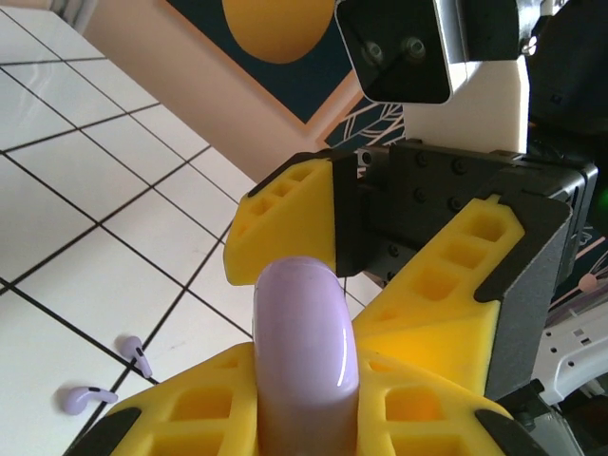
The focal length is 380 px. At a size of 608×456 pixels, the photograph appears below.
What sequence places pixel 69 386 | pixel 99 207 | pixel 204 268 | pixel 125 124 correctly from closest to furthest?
1. pixel 69 386
2. pixel 99 207
3. pixel 204 268
4. pixel 125 124

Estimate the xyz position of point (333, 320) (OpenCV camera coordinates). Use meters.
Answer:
(0.006, 0.017, 0.071)

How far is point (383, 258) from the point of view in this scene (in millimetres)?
183

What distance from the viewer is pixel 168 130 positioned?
548 mm

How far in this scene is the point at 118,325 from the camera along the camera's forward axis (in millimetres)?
295

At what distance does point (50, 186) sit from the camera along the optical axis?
0.339 metres

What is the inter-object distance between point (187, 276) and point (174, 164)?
0.187 meters

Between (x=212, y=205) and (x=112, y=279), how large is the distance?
0.196 metres

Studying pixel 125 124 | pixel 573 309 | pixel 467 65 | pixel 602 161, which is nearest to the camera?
pixel 467 65

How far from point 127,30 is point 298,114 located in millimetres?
315

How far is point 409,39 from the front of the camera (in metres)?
0.123

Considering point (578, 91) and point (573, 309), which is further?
point (573, 309)

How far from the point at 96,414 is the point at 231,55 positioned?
1.812 feet

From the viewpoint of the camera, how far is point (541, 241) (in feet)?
0.311

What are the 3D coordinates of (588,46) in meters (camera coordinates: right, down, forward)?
(0.121, -0.077, 0.157)

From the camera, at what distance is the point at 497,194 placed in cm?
11.4

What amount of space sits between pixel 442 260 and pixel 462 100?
0.248 feet

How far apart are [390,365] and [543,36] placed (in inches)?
6.84

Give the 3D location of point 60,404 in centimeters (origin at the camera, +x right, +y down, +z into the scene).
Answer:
(-15.2, 10.9, 23.4)

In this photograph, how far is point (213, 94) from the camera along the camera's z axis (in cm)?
64.5

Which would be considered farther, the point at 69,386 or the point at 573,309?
the point at 573,309

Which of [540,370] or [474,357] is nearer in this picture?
[474,357]

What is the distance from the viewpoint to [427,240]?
0.531 ft
